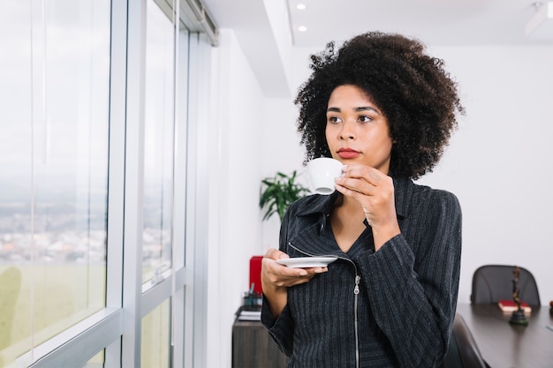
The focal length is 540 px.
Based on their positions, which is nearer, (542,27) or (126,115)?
(126,115)

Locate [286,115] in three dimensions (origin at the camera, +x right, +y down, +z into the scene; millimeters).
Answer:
(107, -727, 5727)

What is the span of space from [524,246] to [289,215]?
4814mm

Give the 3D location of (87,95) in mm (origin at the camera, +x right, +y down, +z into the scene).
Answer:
(-599, -279, 1715)

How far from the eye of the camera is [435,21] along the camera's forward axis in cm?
484

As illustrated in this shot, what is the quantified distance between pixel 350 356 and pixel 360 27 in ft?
14.4

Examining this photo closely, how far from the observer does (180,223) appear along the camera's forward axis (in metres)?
2.97

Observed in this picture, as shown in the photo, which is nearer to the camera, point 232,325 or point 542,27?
point 232,325

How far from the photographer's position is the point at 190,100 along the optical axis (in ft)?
10.0

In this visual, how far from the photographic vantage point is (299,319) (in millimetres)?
1210

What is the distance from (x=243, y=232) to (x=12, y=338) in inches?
109

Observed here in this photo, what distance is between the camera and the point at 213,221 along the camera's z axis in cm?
314

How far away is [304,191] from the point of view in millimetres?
5254

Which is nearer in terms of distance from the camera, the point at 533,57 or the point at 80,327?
the point at 80,327

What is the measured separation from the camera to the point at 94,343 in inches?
66.9

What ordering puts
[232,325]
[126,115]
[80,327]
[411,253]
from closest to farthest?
1. [411,253]
2. [80,327]
3. [126,115]
4. [232,325]

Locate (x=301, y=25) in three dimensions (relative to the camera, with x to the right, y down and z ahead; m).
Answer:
(0.23, -1.46, 4.97)

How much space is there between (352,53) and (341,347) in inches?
28.1

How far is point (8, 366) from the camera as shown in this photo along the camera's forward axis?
1215mm

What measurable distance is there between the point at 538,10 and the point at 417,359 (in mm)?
4278

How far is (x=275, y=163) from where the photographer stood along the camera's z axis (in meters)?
5.71

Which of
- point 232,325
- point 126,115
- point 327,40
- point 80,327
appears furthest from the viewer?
point 327,40

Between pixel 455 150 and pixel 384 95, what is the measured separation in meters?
4.59
